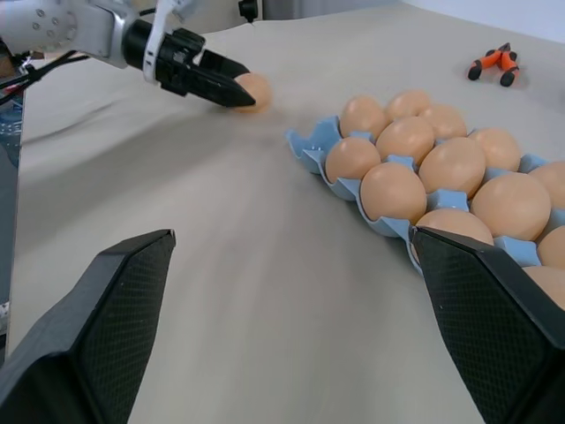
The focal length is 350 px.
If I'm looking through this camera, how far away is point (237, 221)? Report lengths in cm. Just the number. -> 26
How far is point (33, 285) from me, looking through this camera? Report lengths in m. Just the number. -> 0.22
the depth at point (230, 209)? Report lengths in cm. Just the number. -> 27
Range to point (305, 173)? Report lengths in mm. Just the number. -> 307
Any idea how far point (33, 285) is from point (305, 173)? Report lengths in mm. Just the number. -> 215
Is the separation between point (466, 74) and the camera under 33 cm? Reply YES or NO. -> NO
